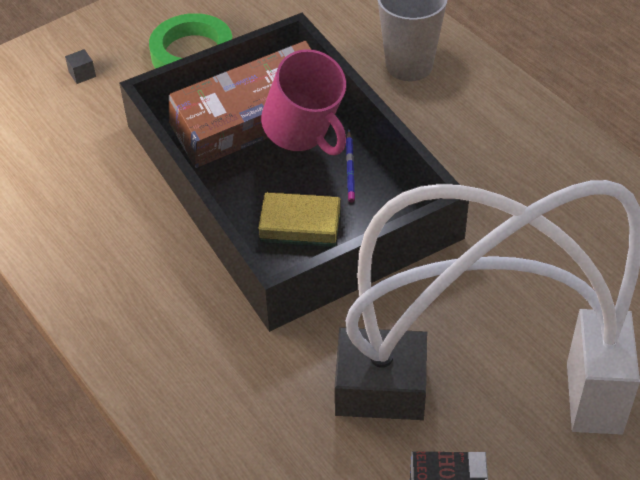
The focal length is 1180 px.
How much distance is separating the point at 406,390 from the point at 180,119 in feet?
1.513

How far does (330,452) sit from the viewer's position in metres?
1.194

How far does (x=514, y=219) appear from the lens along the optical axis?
1.050 m

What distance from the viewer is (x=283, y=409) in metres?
1.228

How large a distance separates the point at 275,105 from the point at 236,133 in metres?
0.098

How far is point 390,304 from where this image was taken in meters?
1.314

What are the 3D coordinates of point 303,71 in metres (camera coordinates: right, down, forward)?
(-0.019, -0.199, 1.392)

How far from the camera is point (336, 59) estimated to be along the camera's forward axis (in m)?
1.473

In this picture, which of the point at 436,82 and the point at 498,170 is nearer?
the point at 498,170

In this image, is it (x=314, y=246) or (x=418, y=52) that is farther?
(x=418, y=52)

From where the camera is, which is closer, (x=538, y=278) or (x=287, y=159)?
(x=538, y=278)

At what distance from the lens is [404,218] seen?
1.297m

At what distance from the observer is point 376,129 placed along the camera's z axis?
144.3cm

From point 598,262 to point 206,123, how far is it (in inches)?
19.17

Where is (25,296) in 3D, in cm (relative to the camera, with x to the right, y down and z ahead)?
(-33.4, 6.4, 133.4)

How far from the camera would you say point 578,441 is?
119.5 cm

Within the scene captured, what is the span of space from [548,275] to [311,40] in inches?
20.90
